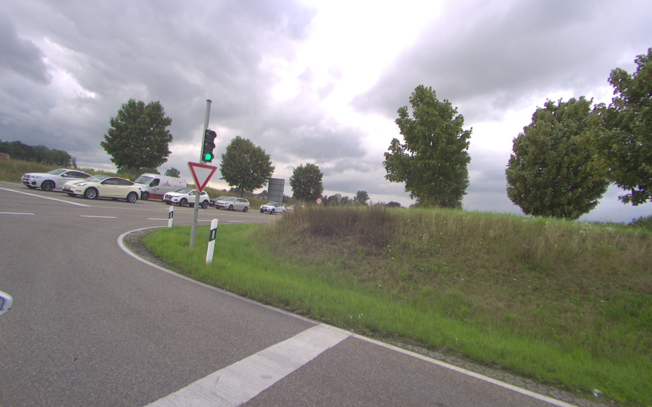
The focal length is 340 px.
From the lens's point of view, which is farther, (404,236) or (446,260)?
(404,236)

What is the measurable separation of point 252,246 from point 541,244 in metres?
7.56

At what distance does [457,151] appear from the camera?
14.5 m

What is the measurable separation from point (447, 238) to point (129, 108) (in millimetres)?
44699

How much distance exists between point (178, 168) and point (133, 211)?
10.9 meters

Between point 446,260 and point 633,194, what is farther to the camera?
point 633,194

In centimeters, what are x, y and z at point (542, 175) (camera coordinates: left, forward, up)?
(-1977, 3075, 332)

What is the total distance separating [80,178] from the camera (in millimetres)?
24098

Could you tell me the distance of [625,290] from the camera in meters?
6.09

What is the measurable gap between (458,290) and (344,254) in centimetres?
307

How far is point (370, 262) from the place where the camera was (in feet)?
27.4

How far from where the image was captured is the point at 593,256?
22.5ft

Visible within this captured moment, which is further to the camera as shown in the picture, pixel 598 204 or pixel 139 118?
pixel 139 118

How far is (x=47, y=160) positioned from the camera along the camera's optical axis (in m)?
37.5

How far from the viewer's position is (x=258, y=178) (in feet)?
182

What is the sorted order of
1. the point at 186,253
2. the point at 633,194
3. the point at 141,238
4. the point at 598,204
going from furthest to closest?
the point at 598,204, the point at 633,194, the point at 141,238, the point at 186,253

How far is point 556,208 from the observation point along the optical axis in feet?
98.8

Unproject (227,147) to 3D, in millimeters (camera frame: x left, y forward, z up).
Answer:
(17130, 57074, 10728)

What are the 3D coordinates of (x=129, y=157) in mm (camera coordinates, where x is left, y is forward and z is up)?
(23987, 40570, 6386)

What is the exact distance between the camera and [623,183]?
46.0 feet

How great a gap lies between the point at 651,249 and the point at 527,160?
27.2 m

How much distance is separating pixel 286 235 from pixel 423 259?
4.79 metres

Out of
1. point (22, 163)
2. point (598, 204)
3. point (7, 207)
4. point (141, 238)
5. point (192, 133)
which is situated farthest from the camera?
point (22, 163)
